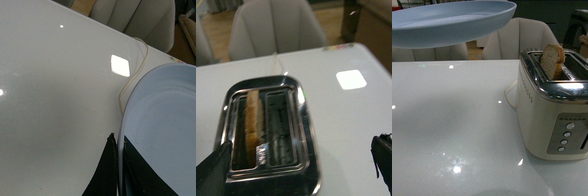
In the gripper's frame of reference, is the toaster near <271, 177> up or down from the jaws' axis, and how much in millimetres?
116 millimeters down in the tool frame.

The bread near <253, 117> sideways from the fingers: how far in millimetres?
Roughly 48 millimeters left for the bread near <253, 117>.

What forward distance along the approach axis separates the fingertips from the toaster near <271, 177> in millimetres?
62 millimeters along the approach axis.

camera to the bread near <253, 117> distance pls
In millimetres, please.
Maybe 246 millimeters.

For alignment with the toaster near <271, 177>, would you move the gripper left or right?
Going by the photo, left.

